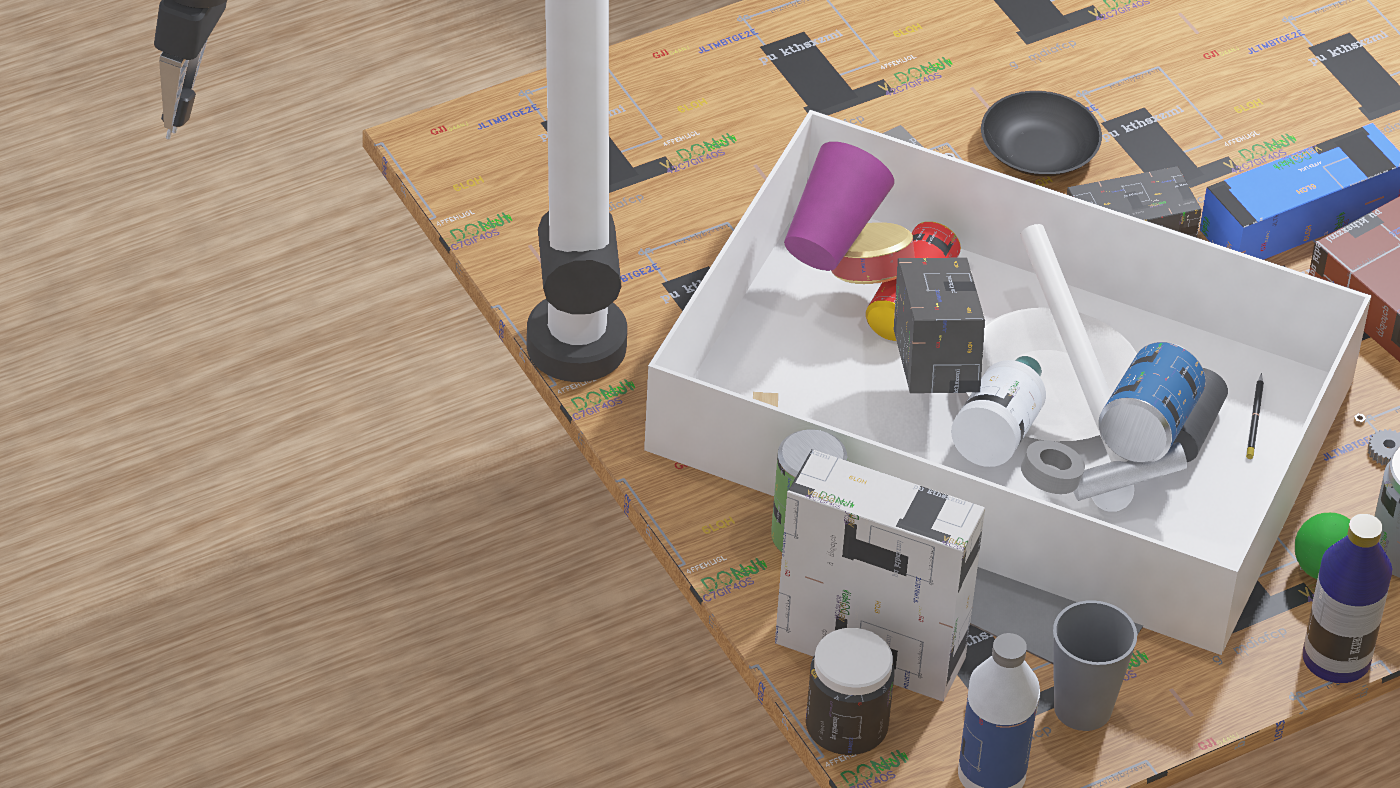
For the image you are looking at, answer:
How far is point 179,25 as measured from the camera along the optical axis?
4.138 metres

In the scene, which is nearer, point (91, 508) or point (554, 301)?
point (554, 301)

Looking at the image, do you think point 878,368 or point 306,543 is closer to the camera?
point 878,368

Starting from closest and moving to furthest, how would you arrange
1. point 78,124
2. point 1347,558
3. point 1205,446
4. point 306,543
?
1. point 1347,558
2. point 1205,446
3. point 306,543
4. point 78,124

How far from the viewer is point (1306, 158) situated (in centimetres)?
469.9

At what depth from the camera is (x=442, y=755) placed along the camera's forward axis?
520.5 cm

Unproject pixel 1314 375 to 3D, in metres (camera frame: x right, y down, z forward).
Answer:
(0.616, -0.019, 4.570)

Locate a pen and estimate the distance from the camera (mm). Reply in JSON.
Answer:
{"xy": [1255, 418], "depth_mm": 4516}

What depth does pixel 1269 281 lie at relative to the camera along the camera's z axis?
14.840 feet

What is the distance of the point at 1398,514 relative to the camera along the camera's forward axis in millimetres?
4331

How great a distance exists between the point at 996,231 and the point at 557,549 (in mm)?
986

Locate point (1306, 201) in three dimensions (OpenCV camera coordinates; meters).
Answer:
(0.619, -0.197, 4.655)

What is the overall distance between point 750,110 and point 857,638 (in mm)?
822

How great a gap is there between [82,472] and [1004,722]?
172.2 centimetres

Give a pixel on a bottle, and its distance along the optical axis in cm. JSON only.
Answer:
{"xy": [999, 718], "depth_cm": 410.1}

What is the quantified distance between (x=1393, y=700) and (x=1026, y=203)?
1.032 m

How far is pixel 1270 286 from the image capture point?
4.527 meters

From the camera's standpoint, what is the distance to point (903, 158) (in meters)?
4.620

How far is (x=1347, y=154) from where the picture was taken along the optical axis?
470.6cm
